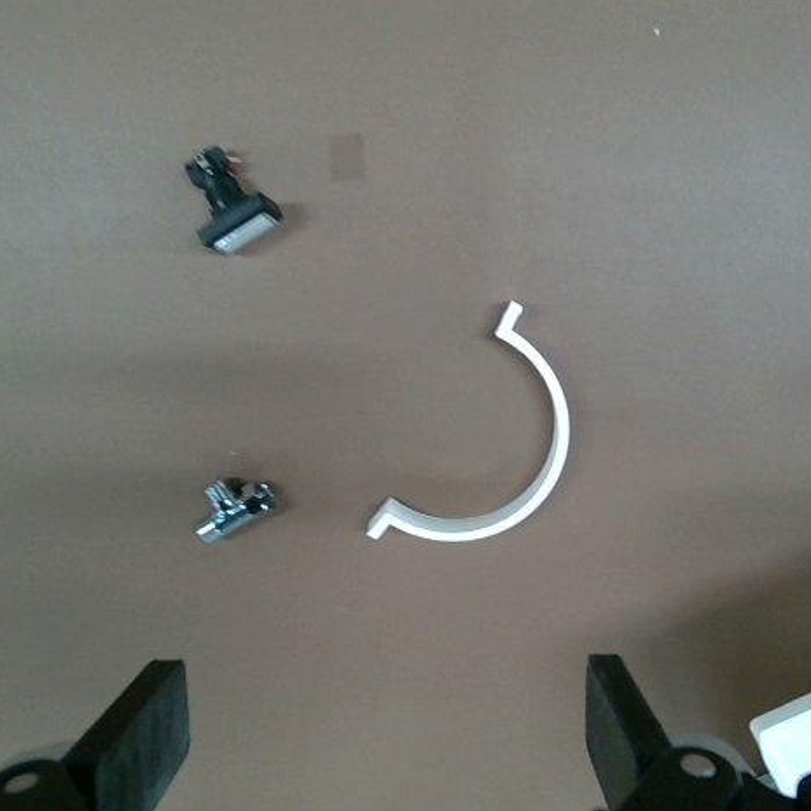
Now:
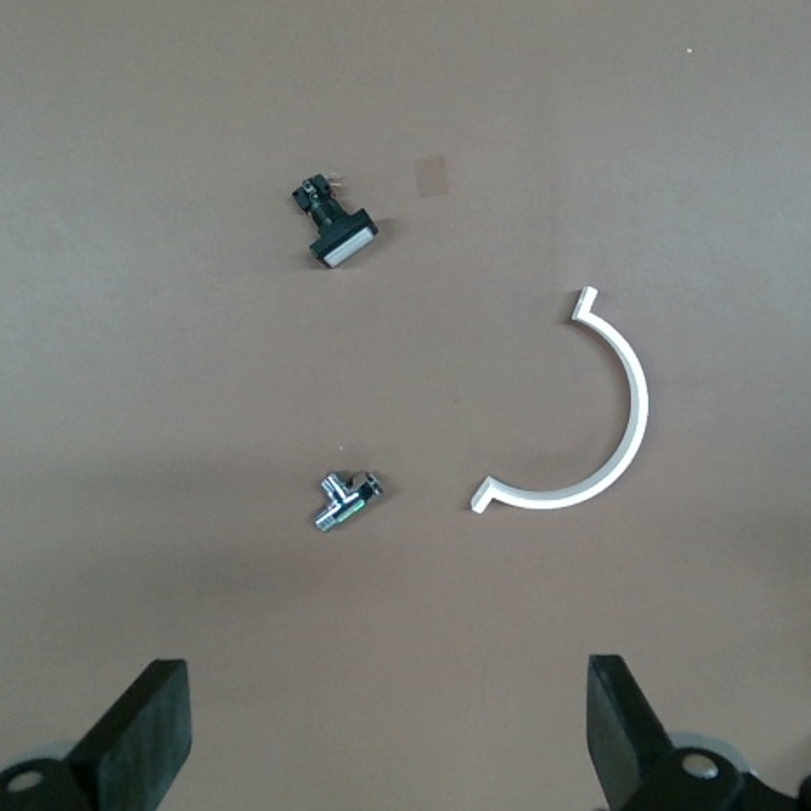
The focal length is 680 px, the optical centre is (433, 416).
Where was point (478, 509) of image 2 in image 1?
[373, 535]
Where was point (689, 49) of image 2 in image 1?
[657, 30]
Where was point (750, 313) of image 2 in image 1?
[696, 344]
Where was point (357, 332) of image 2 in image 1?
[254, 329]
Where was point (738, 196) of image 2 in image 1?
[696, 209]
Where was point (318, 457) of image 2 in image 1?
[207, 460]
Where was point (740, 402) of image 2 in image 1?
[674, 442]
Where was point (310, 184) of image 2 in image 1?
[204, 158]
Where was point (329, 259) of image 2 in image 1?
[222, 246]
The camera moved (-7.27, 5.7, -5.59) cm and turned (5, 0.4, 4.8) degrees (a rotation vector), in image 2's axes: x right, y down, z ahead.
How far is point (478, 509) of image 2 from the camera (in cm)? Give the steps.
In image 1: (373, 535)
Lens distortion: small
With the camera's turn undone = (373, 535) rotated by (-5, -0.4, -4.8) degrees = (380, 602)
Parallax in x = 380 - 478 = -98 px
Pixels from centre = 380 - 433 = -53 px
Depth = (focal length * move right - pixels from centre * move ahead) / parallax = (680 * (-7.27) - (-53) * (-5.59)) / (-98) = (-4943.6 - 296.27) / (-98) = -5239.87 / (-98) = 53.5 cm
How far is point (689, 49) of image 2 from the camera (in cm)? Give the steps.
In image 1: (657, 30)
Lens distortion: small
With the camera's turn undone = (657, 30) rotated by (-5, -0.4, -4.8) degrees = (613, 90)
Parallax in x = 613 - 689 = -76 px
Pixels from centre = 613 - 433 = 180 px
Depth = (focal length * move right - pixels from centre * move ahead) / parallax = (680 * (-7.27) - 180 * (-5.59)) / (-76) = (-4943.6 - (-1006.2)) / (-76) = -3937.4 / (-76) = 51.8 cm
